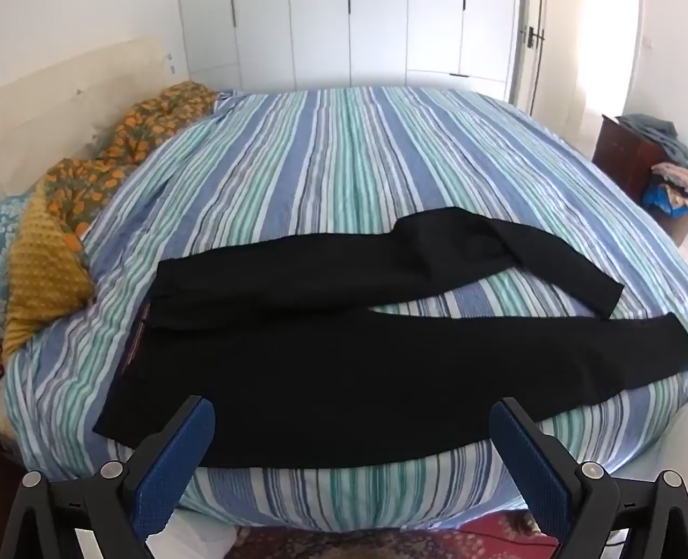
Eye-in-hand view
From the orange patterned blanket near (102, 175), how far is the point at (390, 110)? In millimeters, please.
Roughly 1045 millimeters.

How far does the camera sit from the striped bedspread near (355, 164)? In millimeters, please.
Its depth is about 810 millimeters.

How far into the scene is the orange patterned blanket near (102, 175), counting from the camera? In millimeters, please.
Its depth is about 684 millimeters.

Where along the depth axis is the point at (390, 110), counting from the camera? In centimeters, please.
Roughly 119 centimeters.

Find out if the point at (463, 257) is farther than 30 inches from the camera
no

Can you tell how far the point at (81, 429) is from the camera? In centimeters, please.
31 centimeters from the camera.

